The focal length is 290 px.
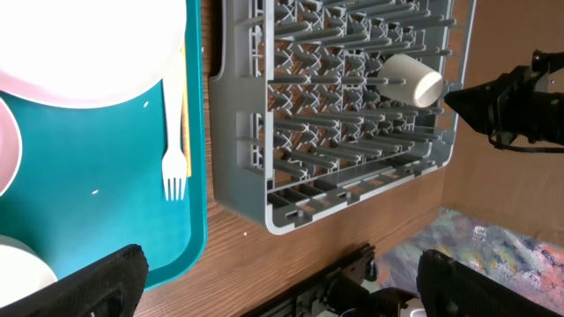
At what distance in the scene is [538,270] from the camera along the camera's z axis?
28.57 inches

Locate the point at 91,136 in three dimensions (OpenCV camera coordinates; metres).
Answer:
(-0.177, -0.021, 0.262)

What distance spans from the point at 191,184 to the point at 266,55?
17.1 cm

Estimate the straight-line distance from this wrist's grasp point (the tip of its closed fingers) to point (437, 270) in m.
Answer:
0.048

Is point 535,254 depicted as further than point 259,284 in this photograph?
Yes

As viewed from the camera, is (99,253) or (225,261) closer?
(99,253)

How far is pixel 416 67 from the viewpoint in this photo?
44.2 centimetres

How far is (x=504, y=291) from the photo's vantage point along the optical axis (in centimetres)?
6.5

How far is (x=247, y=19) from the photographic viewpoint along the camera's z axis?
0.880 feet

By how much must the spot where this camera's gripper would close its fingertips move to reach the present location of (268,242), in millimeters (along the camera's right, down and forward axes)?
(-22, 95, 347)

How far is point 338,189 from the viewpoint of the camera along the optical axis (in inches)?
16.57

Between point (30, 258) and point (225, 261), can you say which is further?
point (225, 261)

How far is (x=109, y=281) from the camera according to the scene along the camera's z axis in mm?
75

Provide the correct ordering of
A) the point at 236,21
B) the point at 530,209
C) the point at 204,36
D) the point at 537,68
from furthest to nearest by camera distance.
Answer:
1. the point at 530,209
2. the point at 537,68
3. the point at 204,36
4. the point at 236,21

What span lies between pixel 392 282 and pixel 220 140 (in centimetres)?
101.5

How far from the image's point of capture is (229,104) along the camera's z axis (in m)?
0.309

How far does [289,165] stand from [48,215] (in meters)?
0.242

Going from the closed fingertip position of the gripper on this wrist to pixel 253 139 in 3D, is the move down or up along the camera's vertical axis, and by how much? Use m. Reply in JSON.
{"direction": "up", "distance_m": 0.053}

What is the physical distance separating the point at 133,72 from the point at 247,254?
28.3 centimetres

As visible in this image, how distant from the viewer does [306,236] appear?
49.7 centimetres

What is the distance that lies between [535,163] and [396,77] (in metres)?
0.525

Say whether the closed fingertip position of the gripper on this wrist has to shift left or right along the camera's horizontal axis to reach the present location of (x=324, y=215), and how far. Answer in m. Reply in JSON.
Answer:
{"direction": "right", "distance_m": 0.053}

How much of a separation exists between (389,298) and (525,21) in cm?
74.0

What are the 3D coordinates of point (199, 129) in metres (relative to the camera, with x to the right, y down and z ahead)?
(-0.092, -0.033, 0.317)

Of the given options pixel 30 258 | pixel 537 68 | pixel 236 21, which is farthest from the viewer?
pixel 537 68

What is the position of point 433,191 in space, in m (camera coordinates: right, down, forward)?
(0.437, 0.094, 0.829)

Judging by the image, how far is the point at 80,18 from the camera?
0.769ft
